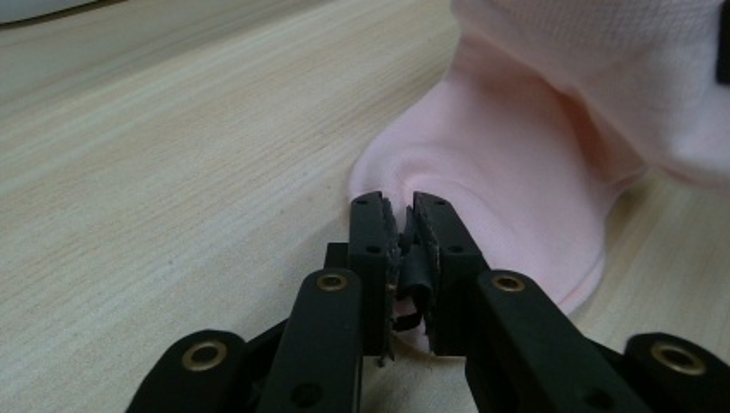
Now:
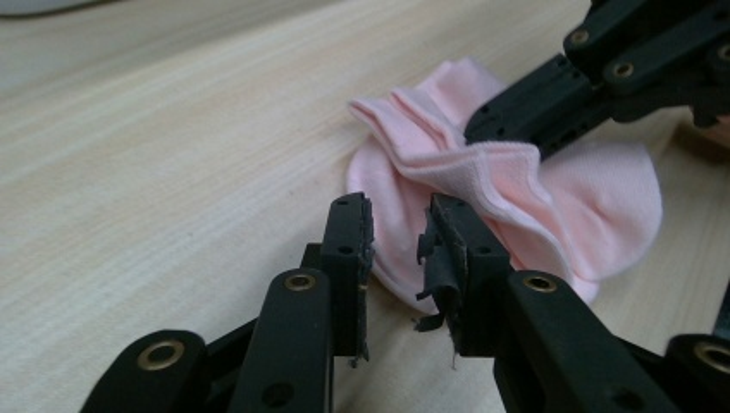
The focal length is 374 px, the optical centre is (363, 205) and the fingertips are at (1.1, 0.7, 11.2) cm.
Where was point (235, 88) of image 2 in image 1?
[222, 96]
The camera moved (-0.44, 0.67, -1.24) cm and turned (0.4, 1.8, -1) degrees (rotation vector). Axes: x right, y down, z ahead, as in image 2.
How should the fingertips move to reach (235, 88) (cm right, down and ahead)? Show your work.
Same point in image 1: (222, 96)
Lens distortion: small
Without the rotation = (222, 96) rotated by (-0.4, -1.8, 1) degrees = (211, 95)
Parallax in x = 211 - 235 = -24 px
Pixels from centre = 211 - 363 = -152 px
Depth = (focal length * move right - pixels from centre * move ahead) / parallax = (374 * (-0.44) - (-152) * (-1.24)) / (-24) = (-164.56 - 188.48) / (-24) = -353.04 / (-24) = 14.7 cm
Right of the camera = (x - centre x) * depth / focal length = (235 - 363) * 14.7 / 374 = -5.0 cm
Down from the camera = (y - centre y) * depth / focal length = (88 - 205) * 14.7 / 374 = -4.6 cm
Offset = (right, down, depth) - fingertips = (-5.0, -4.6, 14.7) - (1.1, 0.7, 11.2) = (-6.1, -5.3, 3.5) cm
Would closing now pinch that exact spot? no
